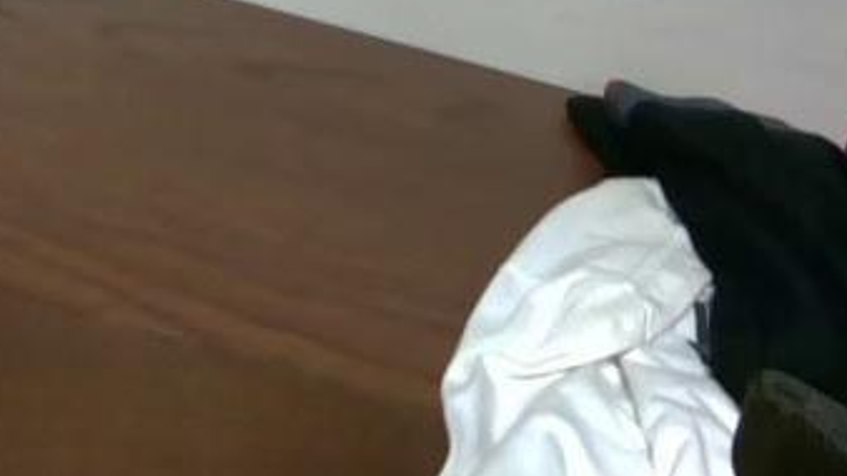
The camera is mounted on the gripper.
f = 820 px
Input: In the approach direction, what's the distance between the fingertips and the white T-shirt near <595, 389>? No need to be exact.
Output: Still 17 cm.
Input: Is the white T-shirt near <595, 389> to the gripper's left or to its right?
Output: From what I can see, right.
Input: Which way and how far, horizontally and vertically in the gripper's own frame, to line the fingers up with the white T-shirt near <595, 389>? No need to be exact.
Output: The gripper should go 10 cm to the right and 15 cm down.
